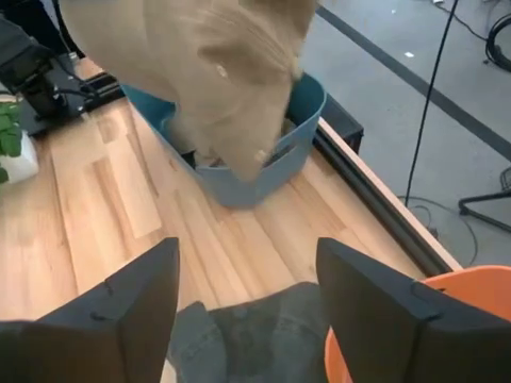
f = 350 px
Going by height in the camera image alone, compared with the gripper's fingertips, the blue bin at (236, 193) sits higher.
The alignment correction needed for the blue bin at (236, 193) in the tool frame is 0.5 inches right and 3.8 inches down.
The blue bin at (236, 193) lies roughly 12.8 inches from the fingertips.
